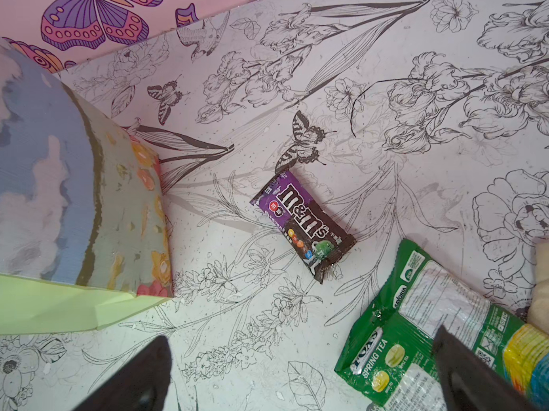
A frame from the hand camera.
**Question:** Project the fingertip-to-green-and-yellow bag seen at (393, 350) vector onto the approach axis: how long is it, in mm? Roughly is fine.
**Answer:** About 86 millimeters, forward only.

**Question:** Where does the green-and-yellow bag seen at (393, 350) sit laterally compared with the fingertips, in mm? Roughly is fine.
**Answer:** That's 76 millimeters right.

